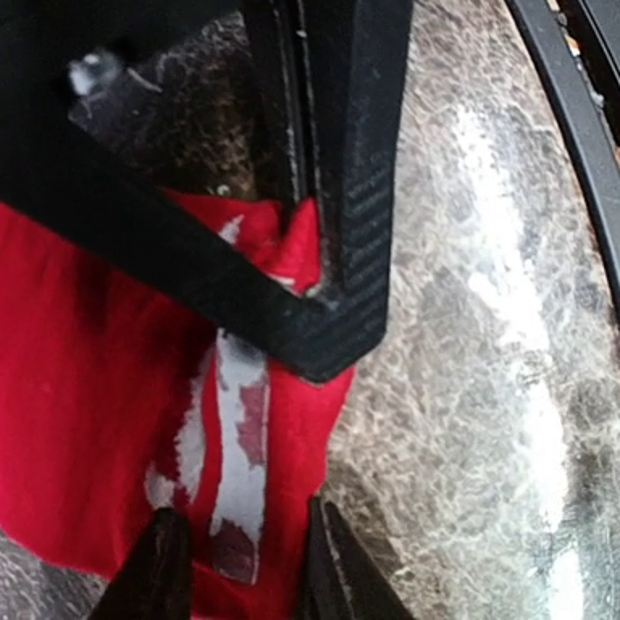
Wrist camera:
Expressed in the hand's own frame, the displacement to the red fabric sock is 44 mm to the left, 13 mm up and 25 mm forward.
